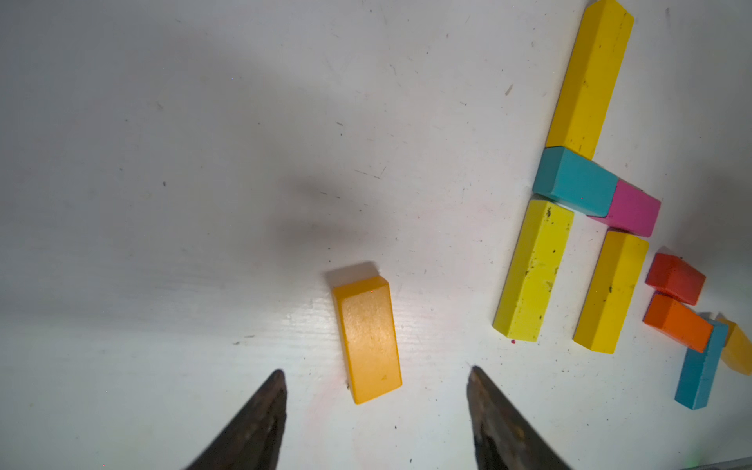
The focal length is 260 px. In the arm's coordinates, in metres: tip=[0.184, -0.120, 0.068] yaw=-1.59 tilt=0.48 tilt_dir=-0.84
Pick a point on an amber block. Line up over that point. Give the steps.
Amber block: pixel (368, 338)
Where the gripper would land: (344, 322)
Error right in the picture ≈ 0.012 m
Error up in the picture ≈ -0.010 m
Picture right, in the arm's axes = (cos(yaw), sin(yaw)) = (cos(-1.59), sin(-1.59)) = (-0.019, -1.000)
Picture up, in the arm's axes = (-sin(yaw), cos(yaw)) = (1.000, -0.019)
Move = error right × picture right + error up × picture up = 0.012 × (-0.019, -1.000) + (-0.010) × (1.000, -0.019) = (-0.010, -0.012) m
Goal = tip + move = (0.184, -0.120) + (-0.010, -0.012) = (0.174, -0.132) m
Length of the move = √((-0.010)² + (-0.012)²) = 0.016 m
Lined up to begin with (within 0.02 m)? 0.016 < 0.02, so yes
